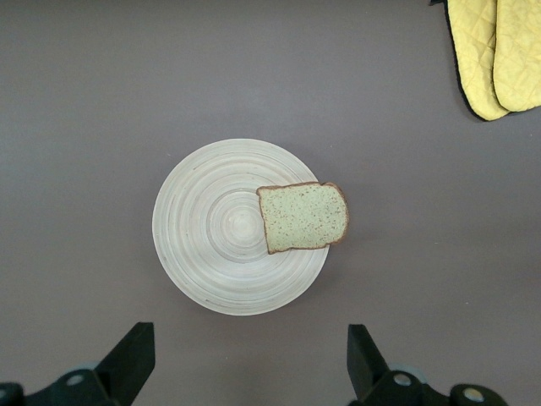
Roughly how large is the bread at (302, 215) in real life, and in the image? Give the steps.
Physical size ≈ 13.7 cm
Edges: (264, 220), (347, 211)
Apparent size = √((347 − 264)² + (220 − 211)²) = 83 px
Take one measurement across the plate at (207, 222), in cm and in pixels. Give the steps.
Physical size ≈ 29.7 cm
Edges: (223, 140), (253, 314)
Apparent size = √((253 − 223)² + (314 − 140)²) = 177 px
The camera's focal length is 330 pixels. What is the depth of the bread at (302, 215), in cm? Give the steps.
Distance from the camera = focal length × physical size ÷ apparent size = 330 × 13.7 ÷ 83 = 54.5 cm
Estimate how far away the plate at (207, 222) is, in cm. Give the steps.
Distance from the camera = focal length × physical size ÷ apparent size = 330 × 29.7 ÷ 177 = 55.4 cm
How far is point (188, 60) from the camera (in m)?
0.547
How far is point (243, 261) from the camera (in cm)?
58.0
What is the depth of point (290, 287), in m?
0.562
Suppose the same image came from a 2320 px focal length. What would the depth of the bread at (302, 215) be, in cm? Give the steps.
Distance from the camera = focal length × physical size ÷ apparent size = 2320 × 13.7 ÷ 83 = 382.9 cm
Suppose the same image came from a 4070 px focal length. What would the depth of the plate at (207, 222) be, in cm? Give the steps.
Distance from the camera = focal length × physical size ÷ apparent size = 4070 × 29.7 ÷ 177 = 682.9 cm
